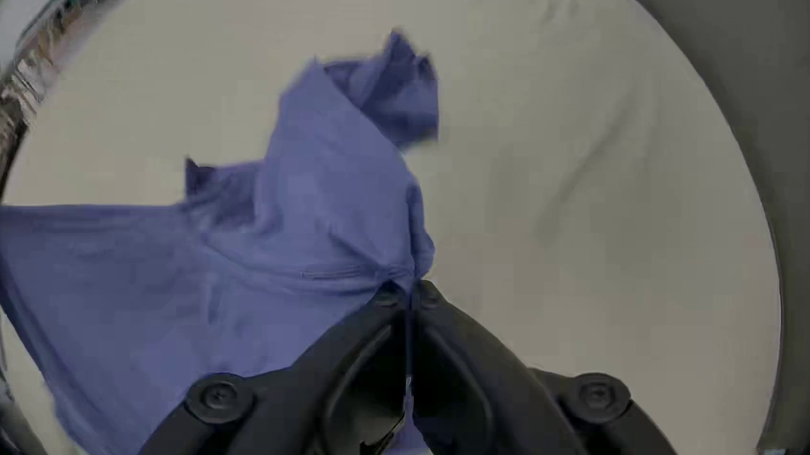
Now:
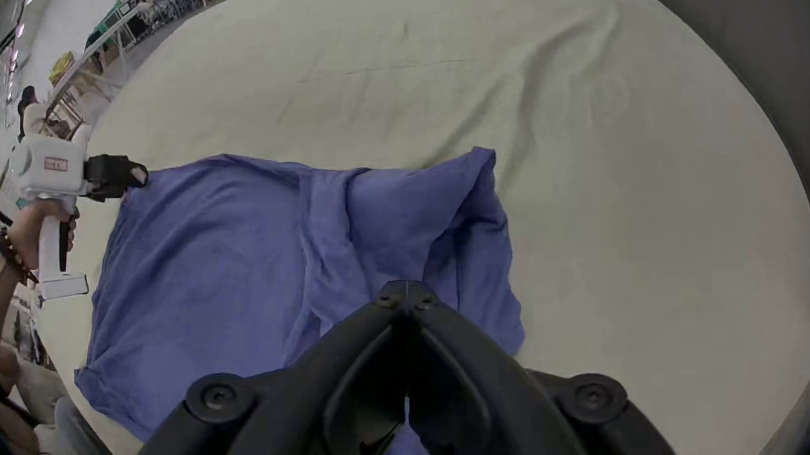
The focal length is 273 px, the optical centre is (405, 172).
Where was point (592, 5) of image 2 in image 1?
[624, 69]
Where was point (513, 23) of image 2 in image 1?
[521, 118]
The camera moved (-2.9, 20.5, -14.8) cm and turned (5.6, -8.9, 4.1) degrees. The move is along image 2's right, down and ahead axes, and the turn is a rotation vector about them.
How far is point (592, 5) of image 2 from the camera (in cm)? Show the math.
Same point in image 1: (624, 69)
Lens distortion: too large to triangulate
Estimated depth ~ 42.4 cm
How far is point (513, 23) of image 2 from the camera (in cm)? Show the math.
Same point in image 1: (521, 118)
Lens distortion: too large to triangulate
Estimated depth ~ 38.0 cm
